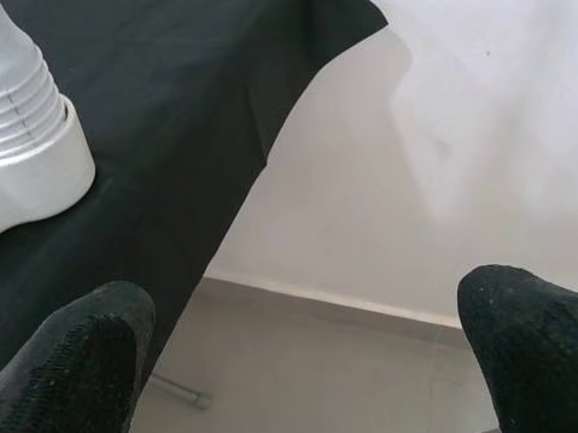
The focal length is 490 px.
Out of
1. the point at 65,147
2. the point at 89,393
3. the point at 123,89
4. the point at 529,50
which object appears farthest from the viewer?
the point at 529,50

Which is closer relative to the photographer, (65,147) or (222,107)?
(65,147)

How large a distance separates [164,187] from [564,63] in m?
0.44

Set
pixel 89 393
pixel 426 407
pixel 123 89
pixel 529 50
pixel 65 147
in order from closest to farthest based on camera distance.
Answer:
pixel 89 393 → pixel 65 147 → pixel 123 89 → pixel 529 50 → pixel 426 407

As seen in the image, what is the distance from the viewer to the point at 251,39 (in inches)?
15.23

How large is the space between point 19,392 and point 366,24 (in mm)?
525

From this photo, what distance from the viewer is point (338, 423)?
917 mm

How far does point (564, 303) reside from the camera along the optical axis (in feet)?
0.26

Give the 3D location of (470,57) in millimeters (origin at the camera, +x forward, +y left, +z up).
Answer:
(542, -194, 170)

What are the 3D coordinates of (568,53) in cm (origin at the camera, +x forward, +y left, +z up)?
(50.3, -27.7, 16.1)

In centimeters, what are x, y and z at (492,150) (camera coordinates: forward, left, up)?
(61.4, -24.9, 8.1)

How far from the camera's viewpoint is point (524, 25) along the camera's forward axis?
0.50 metres

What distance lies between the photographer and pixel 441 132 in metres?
0.62

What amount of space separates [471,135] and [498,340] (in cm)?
57.1

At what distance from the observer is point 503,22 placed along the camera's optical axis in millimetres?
505

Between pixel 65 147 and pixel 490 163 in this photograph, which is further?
pixel 490 163

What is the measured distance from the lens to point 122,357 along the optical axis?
0.08m

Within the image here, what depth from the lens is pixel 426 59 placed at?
0.56 metres

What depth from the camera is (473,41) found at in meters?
0.53

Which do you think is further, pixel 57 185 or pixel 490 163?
pixel 490 163

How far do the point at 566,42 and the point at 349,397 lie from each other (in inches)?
28.11
